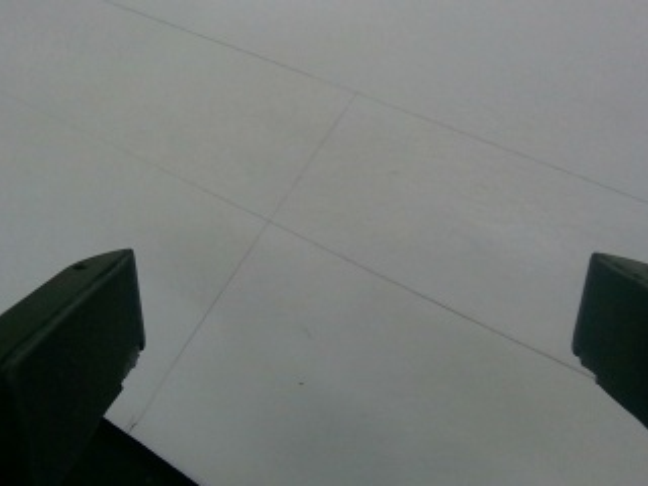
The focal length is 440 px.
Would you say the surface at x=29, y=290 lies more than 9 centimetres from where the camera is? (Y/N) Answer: Y
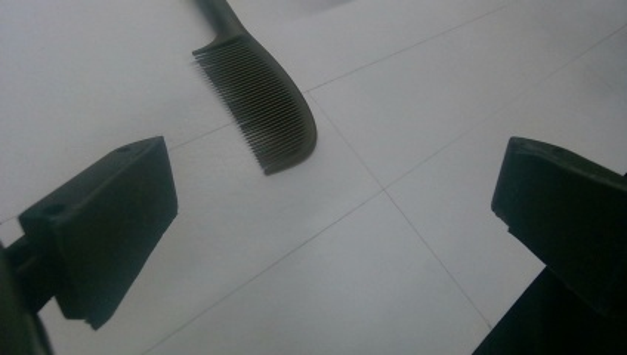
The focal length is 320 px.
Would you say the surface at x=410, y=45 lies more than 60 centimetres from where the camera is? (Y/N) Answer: N
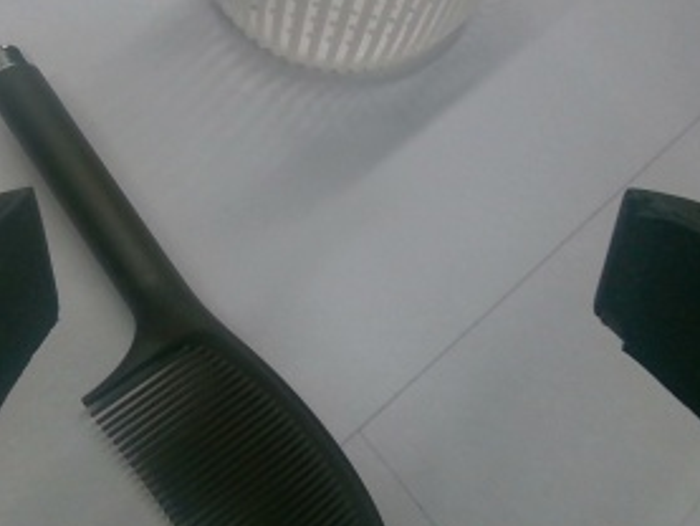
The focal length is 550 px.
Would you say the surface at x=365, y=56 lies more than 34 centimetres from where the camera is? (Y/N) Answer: N
